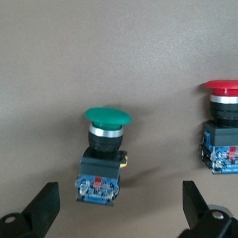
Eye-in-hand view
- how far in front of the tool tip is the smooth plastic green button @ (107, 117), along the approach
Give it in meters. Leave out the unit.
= 0.011
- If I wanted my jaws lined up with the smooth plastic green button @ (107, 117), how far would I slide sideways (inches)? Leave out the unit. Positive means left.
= 0.4
